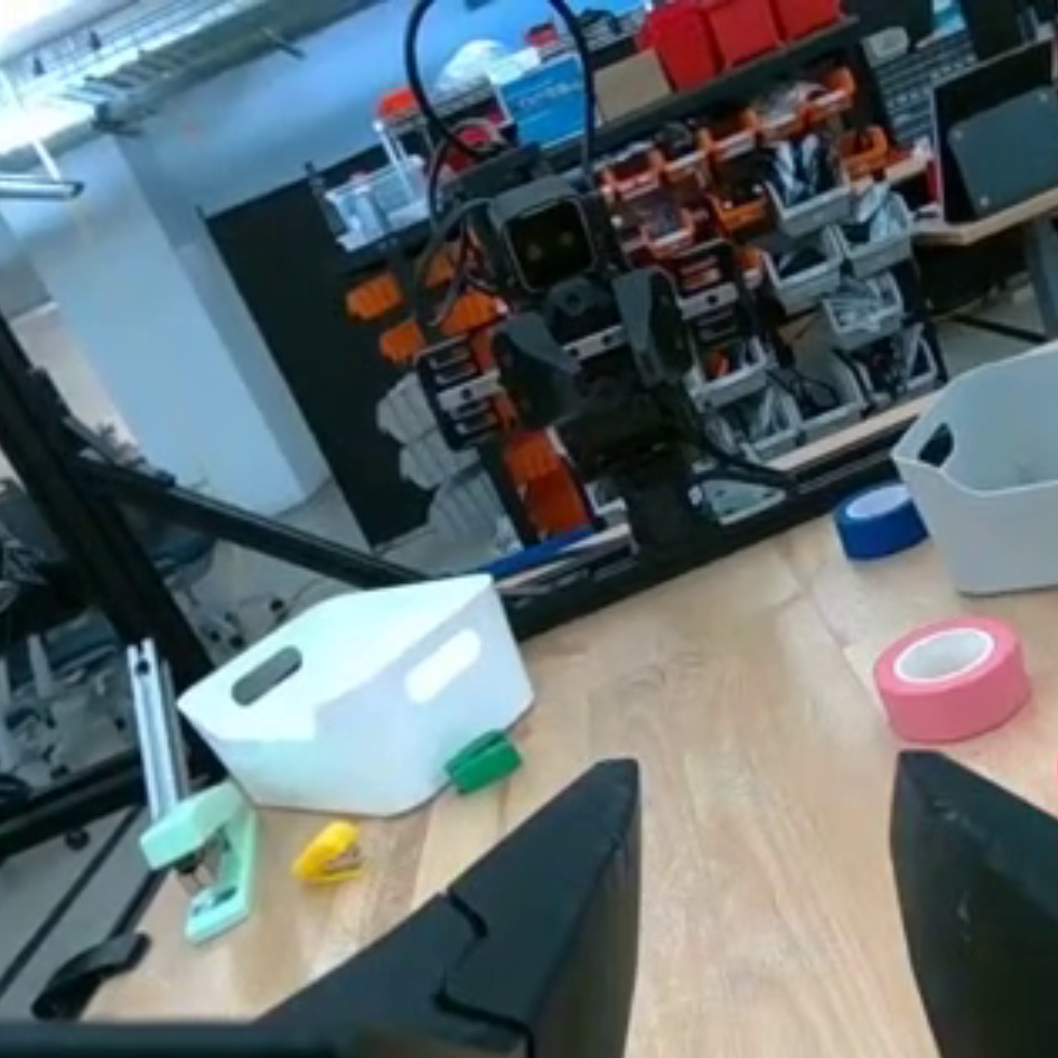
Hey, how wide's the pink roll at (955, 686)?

5.9 cm.

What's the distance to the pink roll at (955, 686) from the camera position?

43.9 cm.

